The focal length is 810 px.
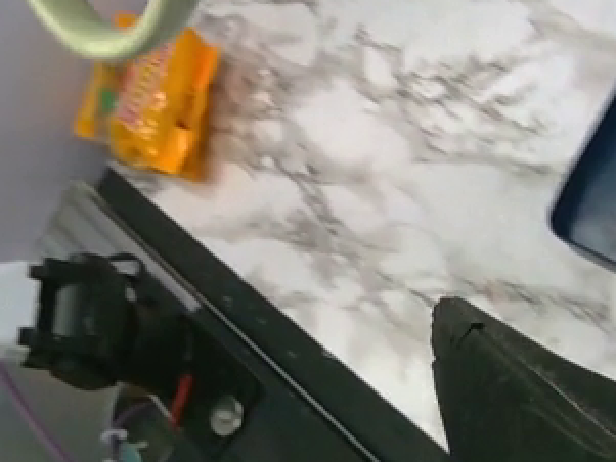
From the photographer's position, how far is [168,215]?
73.2 cm

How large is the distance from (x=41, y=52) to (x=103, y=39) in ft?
2.225

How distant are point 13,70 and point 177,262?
26.2cm

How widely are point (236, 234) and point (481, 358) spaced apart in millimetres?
548

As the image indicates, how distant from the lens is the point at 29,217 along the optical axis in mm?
842

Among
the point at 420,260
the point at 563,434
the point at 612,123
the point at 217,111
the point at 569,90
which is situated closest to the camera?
the point at 563,434

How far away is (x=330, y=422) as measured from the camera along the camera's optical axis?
1.785 ft

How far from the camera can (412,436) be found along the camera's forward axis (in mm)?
501

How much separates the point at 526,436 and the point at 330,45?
1.909 ft

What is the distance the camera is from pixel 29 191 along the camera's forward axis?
2.718 ft

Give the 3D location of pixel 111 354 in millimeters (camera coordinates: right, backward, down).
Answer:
(-142, -571, 89)

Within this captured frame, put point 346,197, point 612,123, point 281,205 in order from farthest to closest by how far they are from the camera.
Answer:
point 281,205, point 346,197, point 612,123

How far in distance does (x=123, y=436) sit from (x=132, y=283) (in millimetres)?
132

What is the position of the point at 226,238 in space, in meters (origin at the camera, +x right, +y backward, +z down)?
(-0.069, -0.669, 0.006)

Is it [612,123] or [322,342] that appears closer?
[612,123]

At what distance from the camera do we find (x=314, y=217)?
61.1 centimetres

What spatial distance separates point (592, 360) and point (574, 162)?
110mm

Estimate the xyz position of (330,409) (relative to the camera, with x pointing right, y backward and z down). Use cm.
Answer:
(1.4, -54.8, 12.0)

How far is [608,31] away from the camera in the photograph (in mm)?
497

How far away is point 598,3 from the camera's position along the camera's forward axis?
507 mm

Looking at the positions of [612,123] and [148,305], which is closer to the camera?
[612,123]

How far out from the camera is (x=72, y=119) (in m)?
0.825

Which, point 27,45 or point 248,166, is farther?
point 27,45
